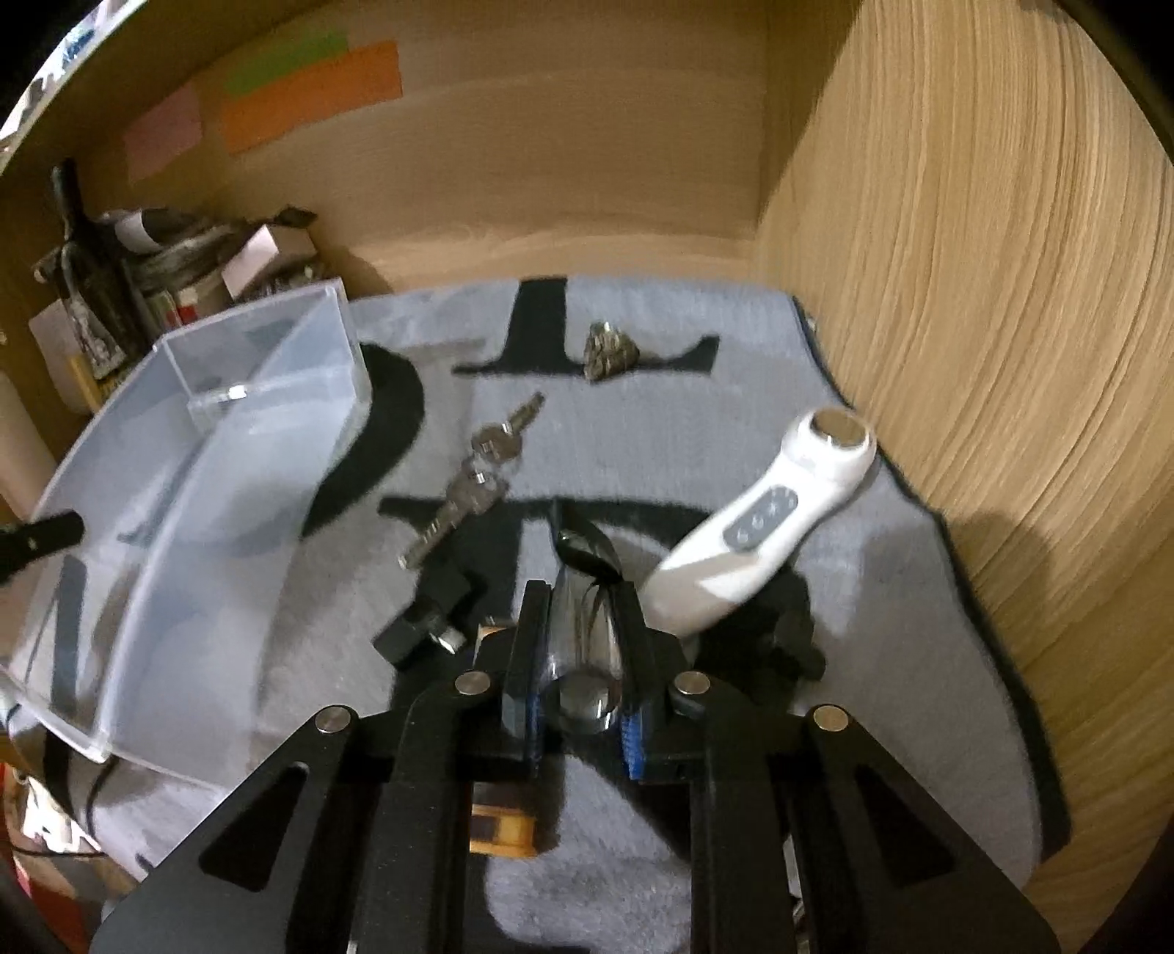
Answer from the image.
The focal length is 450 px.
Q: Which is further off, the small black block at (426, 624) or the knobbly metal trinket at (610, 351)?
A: the knobbly metal trinket
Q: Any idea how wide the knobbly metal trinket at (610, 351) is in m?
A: approximately 0.033 meters
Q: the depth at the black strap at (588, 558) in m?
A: approximately 0.122 meters
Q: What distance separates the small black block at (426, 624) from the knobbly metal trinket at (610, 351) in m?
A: approximately 0.178 meters
